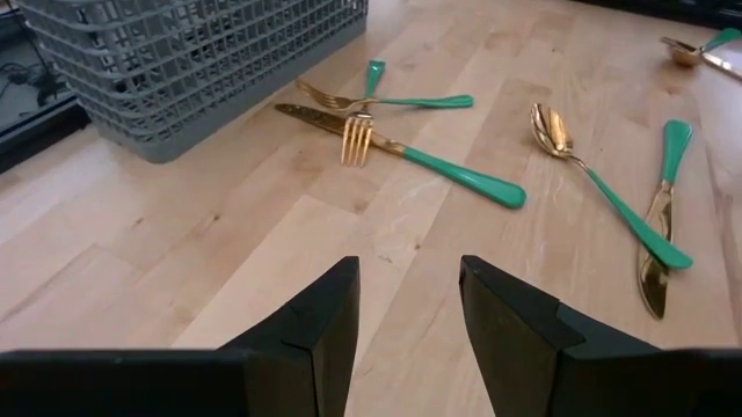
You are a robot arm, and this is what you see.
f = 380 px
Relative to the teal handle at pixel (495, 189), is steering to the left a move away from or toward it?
away from
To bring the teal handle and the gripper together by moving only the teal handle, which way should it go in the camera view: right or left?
left
